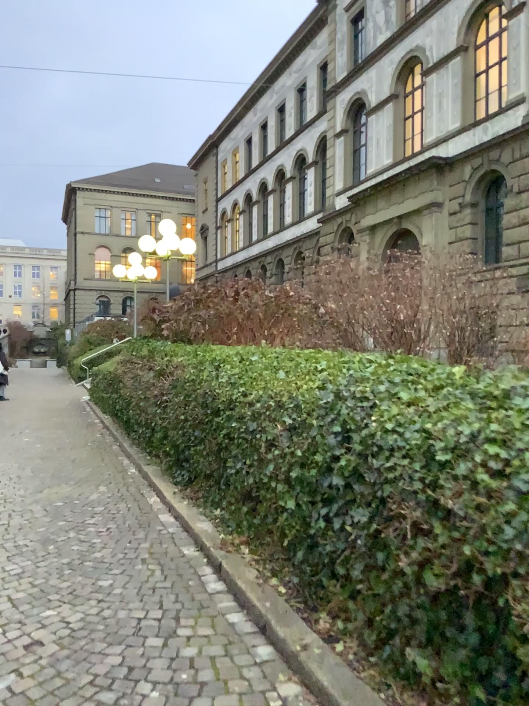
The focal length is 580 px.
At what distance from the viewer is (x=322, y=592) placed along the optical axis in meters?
3.05

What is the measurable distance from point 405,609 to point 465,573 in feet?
1.44

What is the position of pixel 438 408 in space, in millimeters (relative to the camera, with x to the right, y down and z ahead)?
(800, 288, 2670)

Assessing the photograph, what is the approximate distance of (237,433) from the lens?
4.41 meters

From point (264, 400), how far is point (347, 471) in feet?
4.15

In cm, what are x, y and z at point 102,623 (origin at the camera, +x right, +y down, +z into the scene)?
(-84, 145, 305)

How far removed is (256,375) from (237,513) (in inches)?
42.3

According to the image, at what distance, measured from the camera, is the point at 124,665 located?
105 inches

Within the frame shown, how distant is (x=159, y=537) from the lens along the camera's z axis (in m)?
4.36

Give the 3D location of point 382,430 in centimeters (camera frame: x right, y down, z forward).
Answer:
(57, 40, 277)

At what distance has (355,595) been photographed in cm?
269

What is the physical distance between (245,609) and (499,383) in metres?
1.79

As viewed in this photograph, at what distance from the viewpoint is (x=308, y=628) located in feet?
9.30

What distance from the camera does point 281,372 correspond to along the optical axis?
4352 millimetres

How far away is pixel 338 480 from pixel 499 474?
1.00m

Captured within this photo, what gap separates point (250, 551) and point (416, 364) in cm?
161

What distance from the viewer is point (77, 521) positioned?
4738mm

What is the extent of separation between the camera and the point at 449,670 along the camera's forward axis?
208 centimetres
